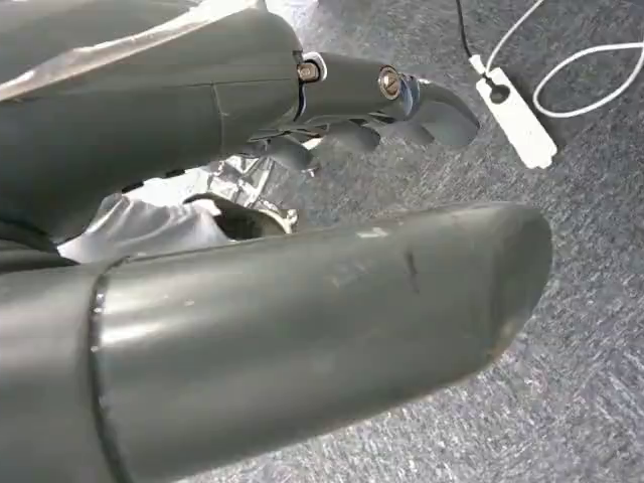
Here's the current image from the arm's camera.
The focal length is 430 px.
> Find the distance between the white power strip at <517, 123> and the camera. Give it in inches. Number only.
25.6
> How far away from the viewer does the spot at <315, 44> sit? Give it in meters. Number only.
1.157
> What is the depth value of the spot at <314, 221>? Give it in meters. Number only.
0.917
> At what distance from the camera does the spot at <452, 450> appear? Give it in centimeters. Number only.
57.1
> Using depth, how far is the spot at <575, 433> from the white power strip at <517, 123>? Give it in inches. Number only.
17.5
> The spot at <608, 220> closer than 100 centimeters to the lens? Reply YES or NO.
YES.
